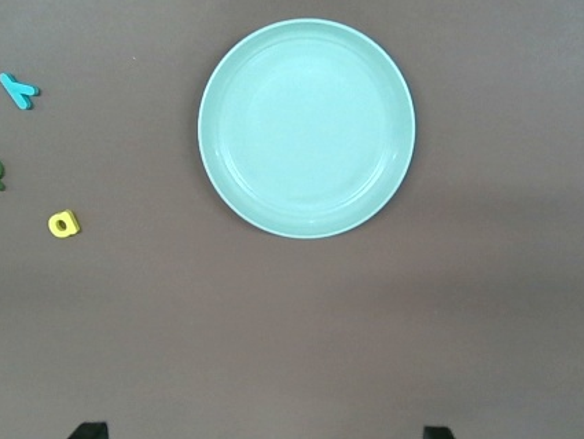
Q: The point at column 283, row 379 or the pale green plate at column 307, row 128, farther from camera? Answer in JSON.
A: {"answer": "point at column 283, row 379"}
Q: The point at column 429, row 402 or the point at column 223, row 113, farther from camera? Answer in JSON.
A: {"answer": "point at column 429, row 402"}
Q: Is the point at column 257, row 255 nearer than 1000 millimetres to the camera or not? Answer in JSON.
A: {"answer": true}
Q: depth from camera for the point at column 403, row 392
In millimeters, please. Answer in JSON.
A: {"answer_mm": 592}
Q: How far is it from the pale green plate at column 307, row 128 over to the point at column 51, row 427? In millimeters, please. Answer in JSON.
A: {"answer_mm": 448}
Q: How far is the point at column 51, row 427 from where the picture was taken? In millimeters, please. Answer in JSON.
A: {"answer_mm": 607}
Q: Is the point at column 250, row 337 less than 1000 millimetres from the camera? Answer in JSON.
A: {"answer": true}
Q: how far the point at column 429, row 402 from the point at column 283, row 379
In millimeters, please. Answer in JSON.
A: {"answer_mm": 170}
